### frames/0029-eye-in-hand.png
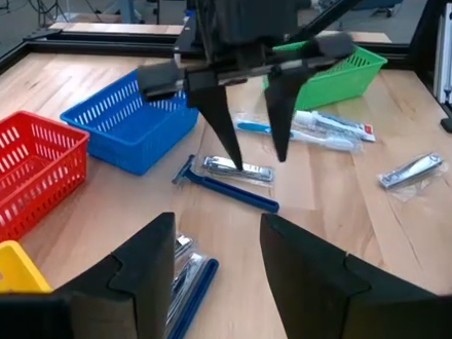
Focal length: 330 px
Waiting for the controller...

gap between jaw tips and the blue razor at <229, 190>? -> 24.1 centimeters.
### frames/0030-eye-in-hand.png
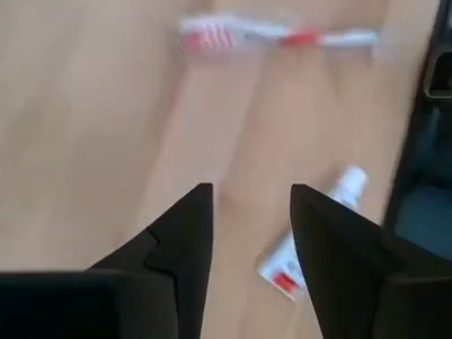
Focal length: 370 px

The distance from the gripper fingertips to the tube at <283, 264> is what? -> About 15.0 centimeters straight-line.
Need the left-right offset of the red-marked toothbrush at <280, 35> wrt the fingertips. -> Approximately 2.8 centimeters right.
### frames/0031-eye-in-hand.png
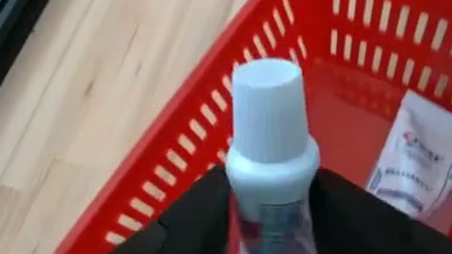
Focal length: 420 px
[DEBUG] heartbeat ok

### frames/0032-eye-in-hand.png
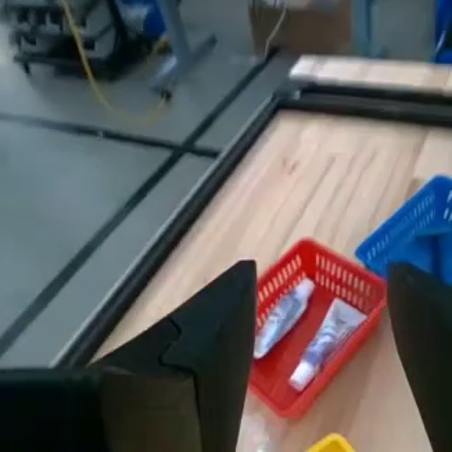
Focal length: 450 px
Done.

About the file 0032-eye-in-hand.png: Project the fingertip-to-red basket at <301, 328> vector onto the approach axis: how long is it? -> Approximately 28.1 centimeters.
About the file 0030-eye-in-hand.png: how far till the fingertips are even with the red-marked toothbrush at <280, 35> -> 15.2 centimeters in the pointing direction.
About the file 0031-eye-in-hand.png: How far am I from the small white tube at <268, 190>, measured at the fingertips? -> 2.1 centimeters in a straight line.
